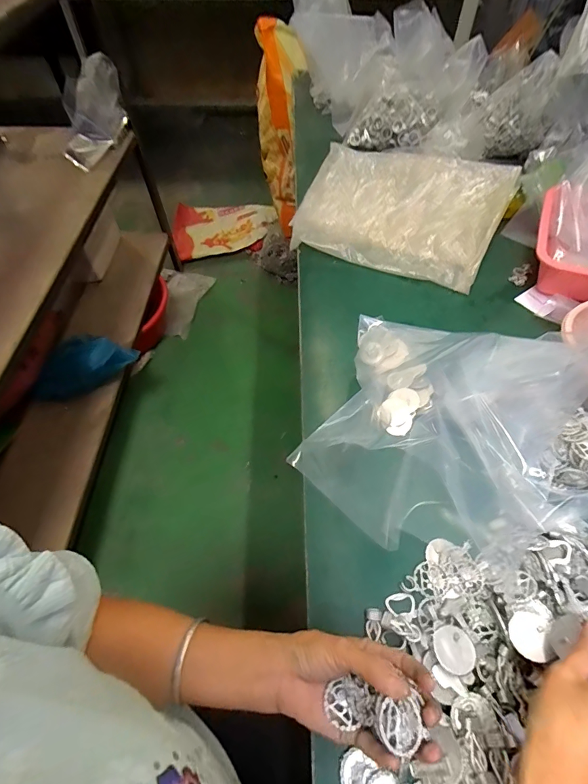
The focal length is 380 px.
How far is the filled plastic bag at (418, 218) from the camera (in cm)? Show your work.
Edge pixels: (311, 182), (496, 231)
True span ≈ 34.1 cm
Span in pixels = √((496 − 311)² + (231 − 182)²) = 191 px
Distance from the camera = focal length × true span / span in pixels = 380 × 34.1 / 191 = 67.8 cm
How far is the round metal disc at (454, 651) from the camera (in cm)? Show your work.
Edge pixels: (453, 625), (453, 675)
True span ≈ 4.6 cm
Span in pixels = 675 − 625 = 50 px
Distance from the camera = focal length × true span / span in pixels = 380 × 4.6 / 50 = 35.0 cm
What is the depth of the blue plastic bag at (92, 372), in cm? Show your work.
Edge pixels: (33, 399), (132, 349)
True span ≈ 30.3 cm
Span in pixels = √((132 − 33)² + (399 − 349)²) = 111 px
Distance from the camera = focal length × true span / span in pixels = 380 × 30.3 / 111 = 103.7 cm
